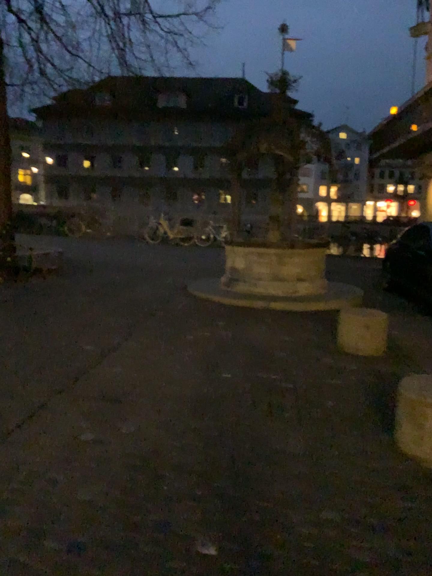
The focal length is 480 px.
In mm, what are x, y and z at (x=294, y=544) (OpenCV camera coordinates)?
(324, 1071, 1963)

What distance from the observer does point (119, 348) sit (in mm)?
4613

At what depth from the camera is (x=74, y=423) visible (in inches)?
118

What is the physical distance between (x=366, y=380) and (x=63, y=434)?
2509 millimetres

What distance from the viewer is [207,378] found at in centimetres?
396

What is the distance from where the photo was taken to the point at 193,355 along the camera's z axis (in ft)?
14.9

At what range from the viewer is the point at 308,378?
4070 mm

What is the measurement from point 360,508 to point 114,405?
1740 millimetres

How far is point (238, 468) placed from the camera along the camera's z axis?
255 centimetres

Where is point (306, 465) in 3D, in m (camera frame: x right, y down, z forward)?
(0.49, 1.00, 2.61)

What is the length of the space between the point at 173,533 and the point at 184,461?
596mm

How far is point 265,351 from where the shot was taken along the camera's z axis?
189 inches

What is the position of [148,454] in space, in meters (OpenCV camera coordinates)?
(-0.36, 0.94, 2.63)

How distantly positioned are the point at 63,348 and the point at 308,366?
2270mm

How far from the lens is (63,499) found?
2189 millimetres

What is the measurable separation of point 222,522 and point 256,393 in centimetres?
162

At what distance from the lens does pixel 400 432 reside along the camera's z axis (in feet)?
9.05
